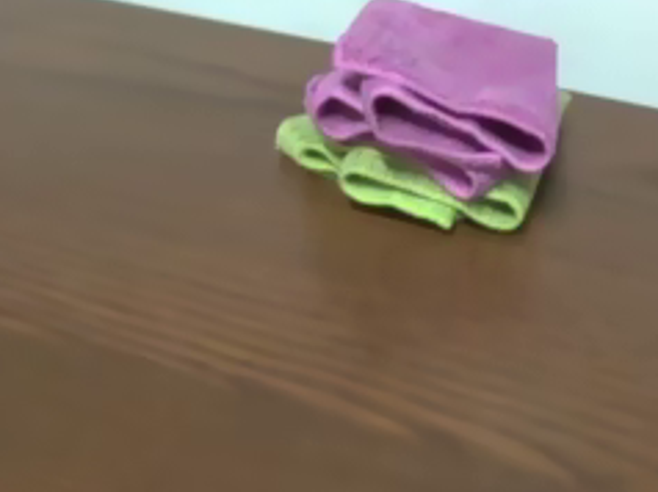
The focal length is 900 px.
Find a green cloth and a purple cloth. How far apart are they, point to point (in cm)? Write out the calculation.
Green cloth: at (385, 181), depth ≈ 44.8 cm
Purple cloth: at (440, 87), depth ≈ 43.8 cm
Difference across the image ≈ 5.2 cm
Depth difference = 44.8 - 43.8 = 1.0 cm
Straight-line distance = √(difference across the image² + depth difference²) = √(5.2² + 1.0²) = 5.3 cm
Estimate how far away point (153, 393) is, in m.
0.347
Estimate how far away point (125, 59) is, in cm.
59.8
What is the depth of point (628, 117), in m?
0.591
